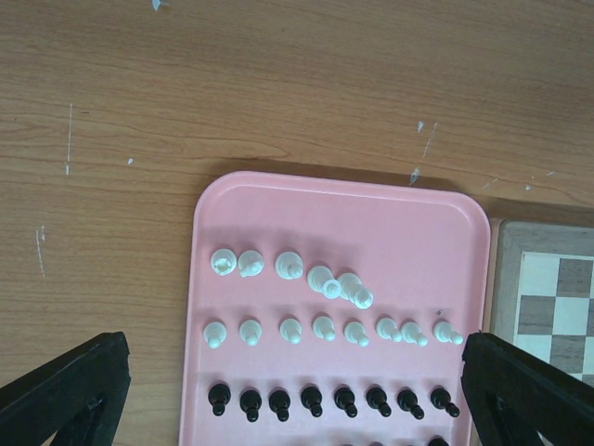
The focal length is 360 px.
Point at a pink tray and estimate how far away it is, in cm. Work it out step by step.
Position in the image: (415, 243)
Edge pixels: (189, 306), (479, 328)
Size in the image = √((479 - 189)² + (328 - 306)²) = 291 px
Actual size ≈ 22.0 cm
Depth = focal length × actual size / size in the image = 360 × 22.0 / 291 = 27.2 cm
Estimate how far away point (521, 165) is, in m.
0.293
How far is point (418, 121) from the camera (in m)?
0.277
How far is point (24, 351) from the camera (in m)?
0.239
